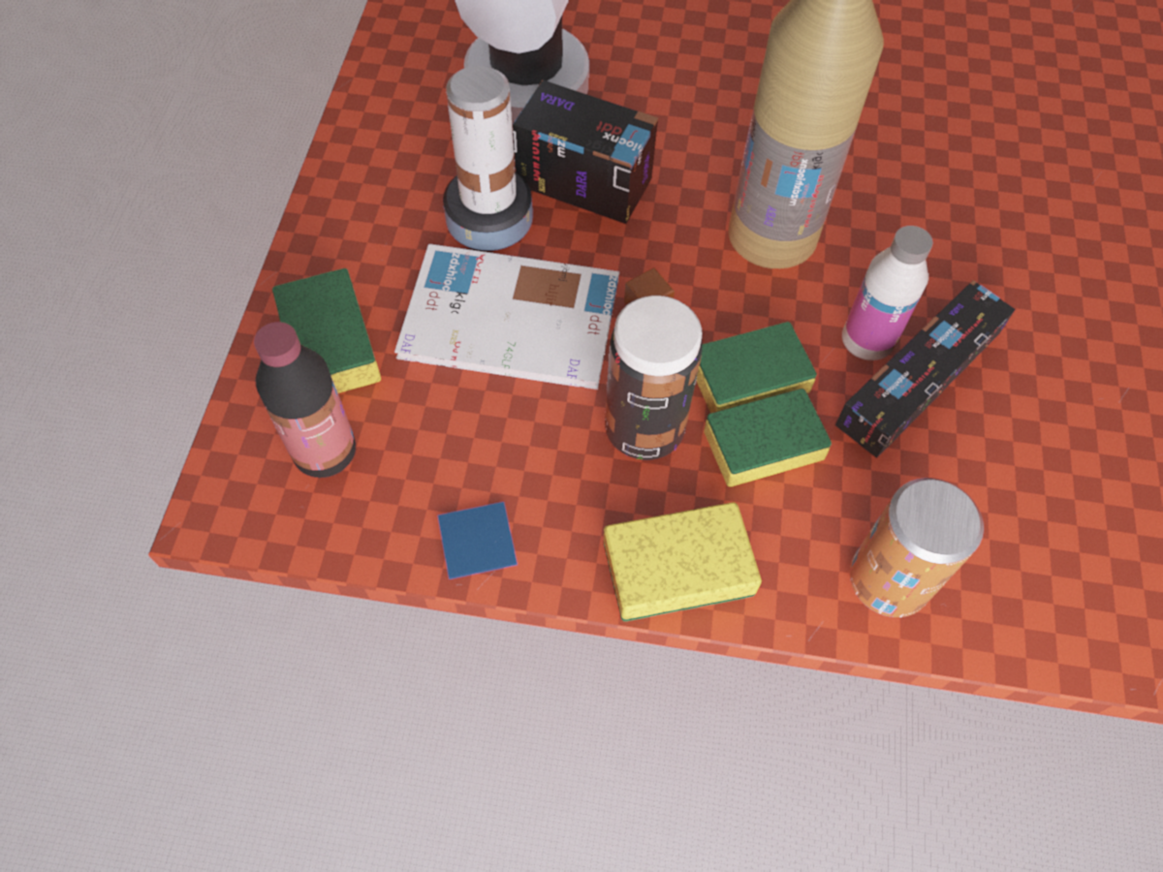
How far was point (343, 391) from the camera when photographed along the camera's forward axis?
0.892 metres

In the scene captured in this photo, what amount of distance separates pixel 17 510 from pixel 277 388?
122.1 centimetres

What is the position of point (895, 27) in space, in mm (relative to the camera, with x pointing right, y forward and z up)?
(354, 1137, 462)

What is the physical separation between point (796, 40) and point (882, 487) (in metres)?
0.368

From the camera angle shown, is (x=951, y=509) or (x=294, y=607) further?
(x=294, y=607)

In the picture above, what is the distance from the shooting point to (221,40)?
227.4 centimetres

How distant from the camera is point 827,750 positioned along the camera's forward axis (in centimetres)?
152.9

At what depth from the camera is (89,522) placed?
5.559ft

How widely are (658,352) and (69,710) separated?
1.259m

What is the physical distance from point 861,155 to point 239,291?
1.301 metres

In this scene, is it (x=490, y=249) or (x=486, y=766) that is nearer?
(x=490, y=249)

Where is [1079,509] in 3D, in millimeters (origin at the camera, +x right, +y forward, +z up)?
(419, 846, -62)

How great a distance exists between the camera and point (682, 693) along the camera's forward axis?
1568mm

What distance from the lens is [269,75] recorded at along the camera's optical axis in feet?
7.290

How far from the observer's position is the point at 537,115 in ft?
3.106

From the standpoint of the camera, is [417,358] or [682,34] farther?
[682,34]

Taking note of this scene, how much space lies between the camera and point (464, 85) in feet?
2.763
